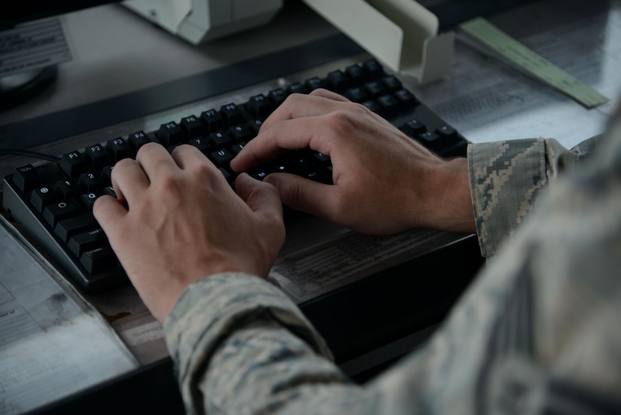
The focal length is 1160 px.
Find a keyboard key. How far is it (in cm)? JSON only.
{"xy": [74, 225], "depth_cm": 82.4}
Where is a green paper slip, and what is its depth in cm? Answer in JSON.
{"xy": [531, 61], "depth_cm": 111.8}
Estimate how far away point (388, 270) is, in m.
0.847
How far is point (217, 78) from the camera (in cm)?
106.6
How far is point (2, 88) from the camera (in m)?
1.018
